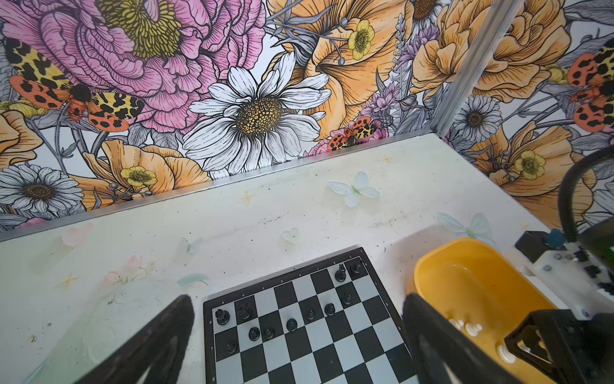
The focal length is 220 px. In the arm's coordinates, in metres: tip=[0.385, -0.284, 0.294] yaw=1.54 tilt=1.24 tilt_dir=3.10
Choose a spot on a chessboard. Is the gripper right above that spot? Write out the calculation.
Chessboard: pixel (312, 325)
Where the gripper would land: (293, 378)
Error right in the picture ≈ 0.027 m
Error up in the picture ≈ 0.054 m
Picture right, in the arm's axes = (cos(yaw), sin(yaw)) = (cos(1.54), sin(1.54)) = (0.031, 1.000)
Picture up, in the arm's axes = (-sin(yaw), cos(yaw)) = (-1.000, 0.031)
Move = error right * picture right + error up * picture up = 0.027 * (0.031, 1.000) + 0.054 * (-1.000, 0.031) = (-0.053, 0.029) m
New position = tip + move = (0.385, -0.284) + (-0.053, 0.029) = (0.332, -0.255) m
Length of the move = sqrt((-0.053)^2 + 0.029^2) = 0.060 m
Lined up (within 0.02 m)? 0.060 >= 0.02, so no
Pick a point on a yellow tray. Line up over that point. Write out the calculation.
Yellow tray: pixel (468, 282)
Where the gripper would land: (293, 378)
Error right in the picture ≈ 0.303 m
Error up in the picture ≈ 0.116 m
Picture right, in the arm's axes = (cos(yaw), sin(yaw)) = (cos(1.54), sin(1.54)) = (0.031, 1.000)
Picture up, in the arm's axes = (-sin(yaw), cos(yaw)) = (-1.000, 0.031)
Move = error right * picture right + error up * picture up = 0.303 * (0.031, 1.000) + 0.116 * (-1.000, 0.031) = (-0.107, 0.307) m
New position = tip + move = (0.385, -0.284) + (-0.107, 0.307) = (0.278, 0.023) m
Length of the move = sqrt((-0.107)^2 + 0.307^2) = 0.325 m
Lined up before the move (within 0.02 m)? 0.325 >= 0.02, so no
